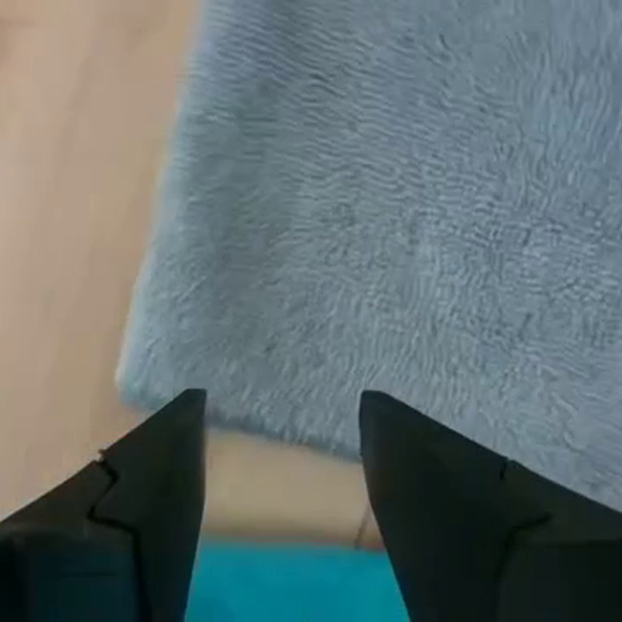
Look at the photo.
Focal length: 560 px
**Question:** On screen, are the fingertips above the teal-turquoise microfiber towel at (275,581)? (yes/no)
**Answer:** Yes.

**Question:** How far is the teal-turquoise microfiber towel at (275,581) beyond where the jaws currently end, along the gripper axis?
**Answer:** 3.2 cm.

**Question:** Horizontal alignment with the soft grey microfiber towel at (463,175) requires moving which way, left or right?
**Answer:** Right.

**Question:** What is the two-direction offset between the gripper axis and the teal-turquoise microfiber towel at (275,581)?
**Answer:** Right by 0.2 cm, then down by 7.5 cm.

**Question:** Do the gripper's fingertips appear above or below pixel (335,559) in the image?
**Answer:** Above.

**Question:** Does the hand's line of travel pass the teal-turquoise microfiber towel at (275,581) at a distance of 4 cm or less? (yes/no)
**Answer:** No.

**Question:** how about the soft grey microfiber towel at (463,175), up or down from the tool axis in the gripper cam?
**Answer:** Up.

